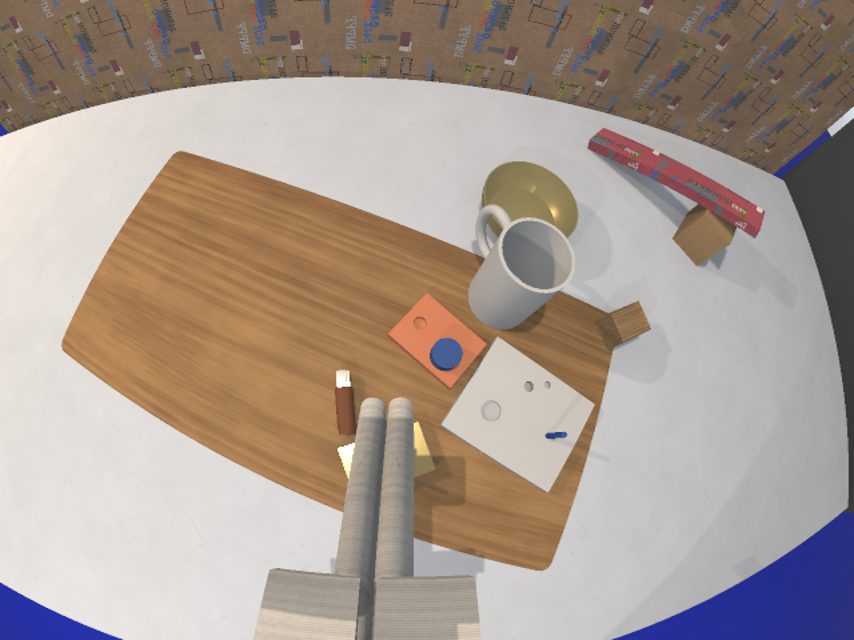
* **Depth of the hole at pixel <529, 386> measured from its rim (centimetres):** 0.8
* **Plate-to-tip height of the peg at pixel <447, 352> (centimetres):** 1.3
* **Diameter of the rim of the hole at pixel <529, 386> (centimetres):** 1.0
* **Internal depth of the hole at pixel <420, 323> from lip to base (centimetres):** 0.4
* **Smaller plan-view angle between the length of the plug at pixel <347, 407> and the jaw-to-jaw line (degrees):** 85
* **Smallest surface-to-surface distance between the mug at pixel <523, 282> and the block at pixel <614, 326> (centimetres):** 7.7
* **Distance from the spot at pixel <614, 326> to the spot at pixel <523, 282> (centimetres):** 10.3
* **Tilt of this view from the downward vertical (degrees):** 19
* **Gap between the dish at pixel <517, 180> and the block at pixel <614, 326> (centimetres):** 8.5
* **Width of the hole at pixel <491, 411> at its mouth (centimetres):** 1.9
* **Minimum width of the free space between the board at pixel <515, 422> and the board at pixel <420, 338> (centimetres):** 0.4
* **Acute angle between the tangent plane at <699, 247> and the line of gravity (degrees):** 0
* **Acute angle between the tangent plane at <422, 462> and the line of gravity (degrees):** 90
